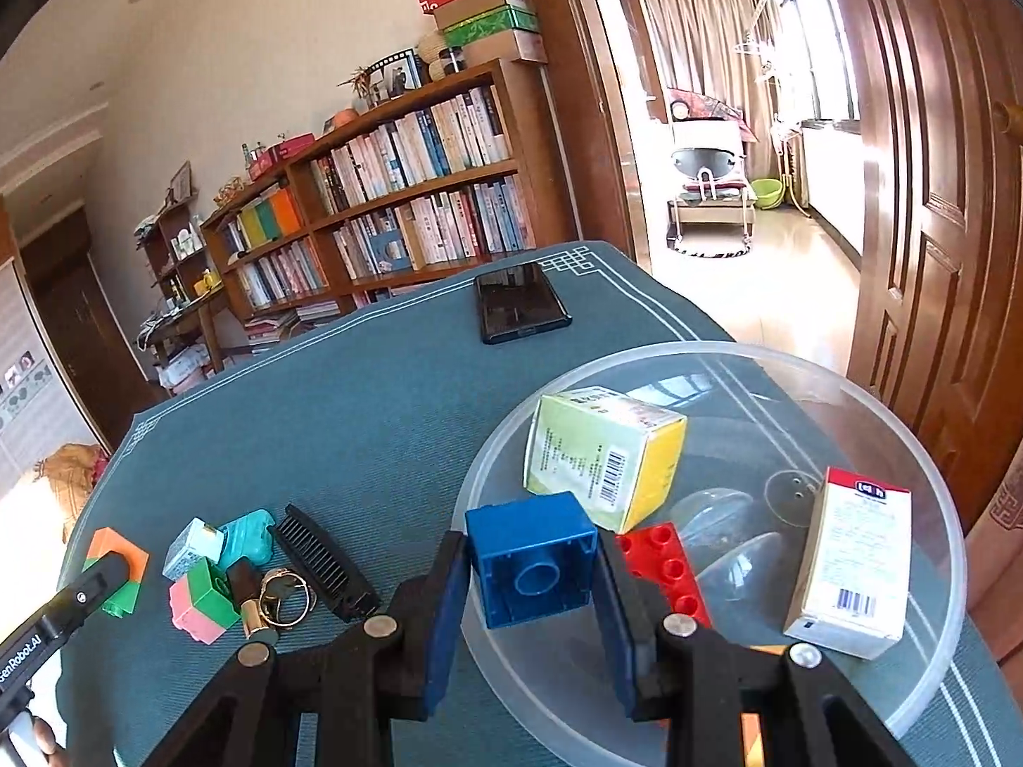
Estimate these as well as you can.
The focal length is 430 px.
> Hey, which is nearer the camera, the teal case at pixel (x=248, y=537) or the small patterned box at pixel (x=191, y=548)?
The small patterned box
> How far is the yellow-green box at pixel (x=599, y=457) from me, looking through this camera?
16.2 cm
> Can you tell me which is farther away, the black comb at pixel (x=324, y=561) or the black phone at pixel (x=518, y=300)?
The black phone
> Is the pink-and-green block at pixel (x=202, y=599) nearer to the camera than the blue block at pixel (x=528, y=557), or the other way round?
The blue block
